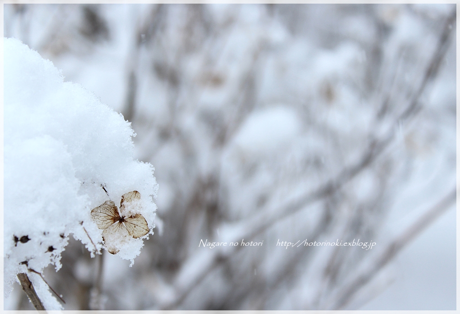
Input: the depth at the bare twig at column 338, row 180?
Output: 12.4 inches
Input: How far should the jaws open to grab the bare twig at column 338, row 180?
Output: 0.4 inches
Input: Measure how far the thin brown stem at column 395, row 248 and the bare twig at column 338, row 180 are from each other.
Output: 2.9 inches
